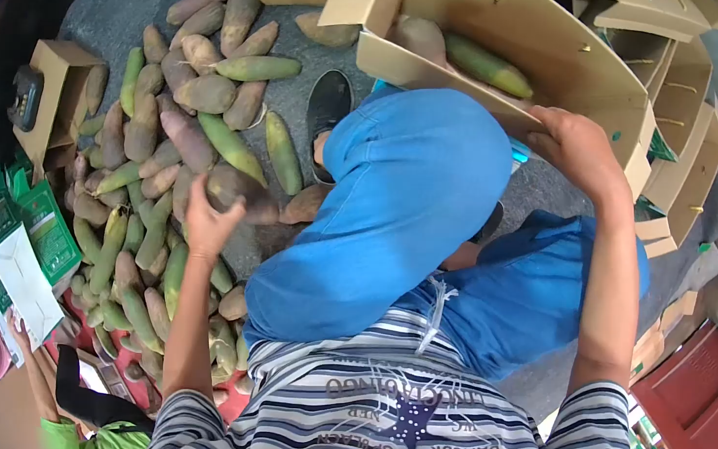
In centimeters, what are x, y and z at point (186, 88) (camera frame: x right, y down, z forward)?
(-36.0, -28.2, 49.7)

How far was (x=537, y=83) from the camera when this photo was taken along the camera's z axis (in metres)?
0.422

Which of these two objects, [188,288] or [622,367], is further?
[188,288]

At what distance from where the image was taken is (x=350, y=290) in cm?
26.6

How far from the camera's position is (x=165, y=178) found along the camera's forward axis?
0.623 m

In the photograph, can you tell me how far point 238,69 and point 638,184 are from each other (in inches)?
26.66

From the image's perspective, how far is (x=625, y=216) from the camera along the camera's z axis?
196mm

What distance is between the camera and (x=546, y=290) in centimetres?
31.1

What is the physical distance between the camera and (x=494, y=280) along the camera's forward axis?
14.53 inches

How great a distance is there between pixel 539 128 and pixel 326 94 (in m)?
0.424

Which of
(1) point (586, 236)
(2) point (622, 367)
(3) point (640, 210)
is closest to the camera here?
(2) point (622, 367)

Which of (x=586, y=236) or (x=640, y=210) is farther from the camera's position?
(x=640, y=210)

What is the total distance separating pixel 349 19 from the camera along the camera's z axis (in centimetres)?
24.9

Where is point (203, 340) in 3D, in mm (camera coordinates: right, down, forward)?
(-217, 154, 350)

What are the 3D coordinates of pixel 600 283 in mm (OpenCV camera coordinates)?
(242, 57, 225)

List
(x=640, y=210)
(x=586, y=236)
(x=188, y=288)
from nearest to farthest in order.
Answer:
(x=586, y=236), (x=188, y=288), (x=640, y=210)

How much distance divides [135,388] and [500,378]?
1.316 meters

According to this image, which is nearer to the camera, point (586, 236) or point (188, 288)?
point (586, 236)

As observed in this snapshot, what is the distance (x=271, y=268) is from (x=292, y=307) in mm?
63

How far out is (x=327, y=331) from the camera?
0.321m

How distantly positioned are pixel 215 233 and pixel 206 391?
8.98 inches

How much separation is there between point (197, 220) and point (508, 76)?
553 millimetres

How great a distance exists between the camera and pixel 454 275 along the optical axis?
0.415 meters
